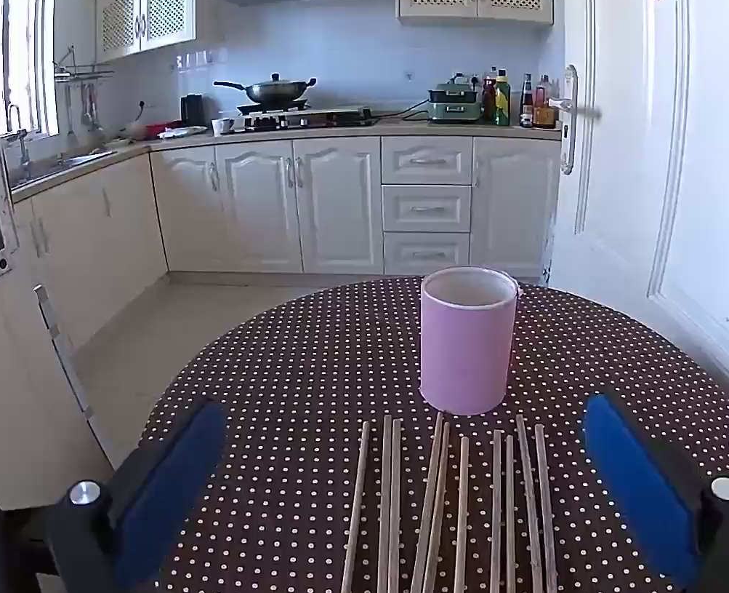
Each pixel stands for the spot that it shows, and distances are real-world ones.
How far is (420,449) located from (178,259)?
7.168 ft

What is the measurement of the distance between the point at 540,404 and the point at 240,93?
94.99 inches

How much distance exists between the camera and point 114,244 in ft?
5.87

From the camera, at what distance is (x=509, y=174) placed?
1797 millimetres

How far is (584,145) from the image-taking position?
2.651 feet

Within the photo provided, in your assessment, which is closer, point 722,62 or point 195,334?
point 722,62

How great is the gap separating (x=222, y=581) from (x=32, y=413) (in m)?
0.78

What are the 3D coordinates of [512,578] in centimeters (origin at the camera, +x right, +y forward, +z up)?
(8.4, 22.3, -17.2)

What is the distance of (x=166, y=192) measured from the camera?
2.06 metres

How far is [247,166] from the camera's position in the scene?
1.95 metres

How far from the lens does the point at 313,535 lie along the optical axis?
27.1cm

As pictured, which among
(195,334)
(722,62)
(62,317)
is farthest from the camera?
(195,334)

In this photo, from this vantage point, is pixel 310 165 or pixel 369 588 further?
pixel 310 165

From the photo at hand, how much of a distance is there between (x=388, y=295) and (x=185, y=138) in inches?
70.93

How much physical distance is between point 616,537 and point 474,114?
1915 mm

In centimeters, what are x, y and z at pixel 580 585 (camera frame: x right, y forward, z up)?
(12.7, 21.2, -18.2)

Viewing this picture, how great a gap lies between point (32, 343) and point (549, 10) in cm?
226.8

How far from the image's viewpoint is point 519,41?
1.93 m

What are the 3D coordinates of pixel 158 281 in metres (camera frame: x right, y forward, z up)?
(-1.083, 2.181, 0.068)

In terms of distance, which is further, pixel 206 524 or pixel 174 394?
pixel 174 394

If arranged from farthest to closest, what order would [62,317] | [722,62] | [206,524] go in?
[62,317], [722,62], [206,524]

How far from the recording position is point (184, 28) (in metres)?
1.90

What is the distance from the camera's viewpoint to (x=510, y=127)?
174.1 cm
